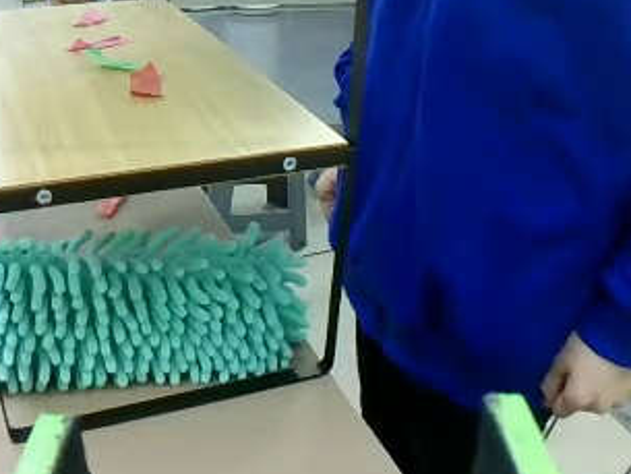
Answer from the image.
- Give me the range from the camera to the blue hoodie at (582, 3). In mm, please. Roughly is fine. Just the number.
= 388
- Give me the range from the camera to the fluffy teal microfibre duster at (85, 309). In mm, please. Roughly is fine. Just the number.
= 436
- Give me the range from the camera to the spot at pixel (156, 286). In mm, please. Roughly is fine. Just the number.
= 454
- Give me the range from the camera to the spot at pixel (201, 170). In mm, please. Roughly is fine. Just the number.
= 372
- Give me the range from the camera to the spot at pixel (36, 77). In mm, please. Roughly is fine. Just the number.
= 477
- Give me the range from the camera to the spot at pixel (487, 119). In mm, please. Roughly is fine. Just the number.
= 457
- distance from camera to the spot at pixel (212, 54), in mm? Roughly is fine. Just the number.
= 541
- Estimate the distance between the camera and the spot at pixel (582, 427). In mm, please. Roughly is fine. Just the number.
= 1622
